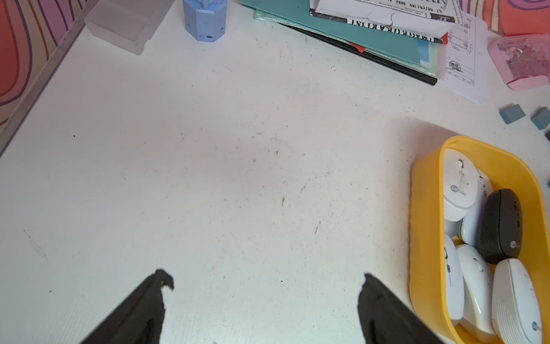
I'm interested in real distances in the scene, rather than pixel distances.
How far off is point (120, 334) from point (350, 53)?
0.46 m

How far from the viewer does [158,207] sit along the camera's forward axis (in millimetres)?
290

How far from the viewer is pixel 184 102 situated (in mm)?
326

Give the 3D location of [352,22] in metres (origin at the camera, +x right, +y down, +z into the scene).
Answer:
(0.126, -0.231, 0.397)

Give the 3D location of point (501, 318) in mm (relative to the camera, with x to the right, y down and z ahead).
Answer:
(265, 159, 321)

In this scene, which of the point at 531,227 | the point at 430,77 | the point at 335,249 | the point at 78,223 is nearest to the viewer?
the point at 78,223

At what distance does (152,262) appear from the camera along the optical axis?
0.28 metres

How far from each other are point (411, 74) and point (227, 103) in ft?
1.08

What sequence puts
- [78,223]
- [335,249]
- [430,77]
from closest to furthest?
[78,223] → [335,249] → [430,77]

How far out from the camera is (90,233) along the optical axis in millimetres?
266

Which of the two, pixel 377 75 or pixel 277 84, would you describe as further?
pixel 377 75

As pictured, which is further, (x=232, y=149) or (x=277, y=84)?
(x=277, y=84)

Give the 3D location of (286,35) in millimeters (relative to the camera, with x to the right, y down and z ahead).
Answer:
(17, -213, 396)

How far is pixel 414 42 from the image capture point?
0.42m

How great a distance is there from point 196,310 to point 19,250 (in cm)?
19.4

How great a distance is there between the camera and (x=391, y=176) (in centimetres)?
38.6

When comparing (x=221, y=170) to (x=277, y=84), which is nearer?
(x=221, y=170)

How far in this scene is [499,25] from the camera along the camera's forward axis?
1.796 ft

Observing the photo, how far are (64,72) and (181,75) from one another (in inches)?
5.72

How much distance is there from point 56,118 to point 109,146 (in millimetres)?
71

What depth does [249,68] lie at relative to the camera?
0.36 metres

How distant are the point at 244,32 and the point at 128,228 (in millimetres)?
310

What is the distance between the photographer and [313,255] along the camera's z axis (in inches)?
12.87
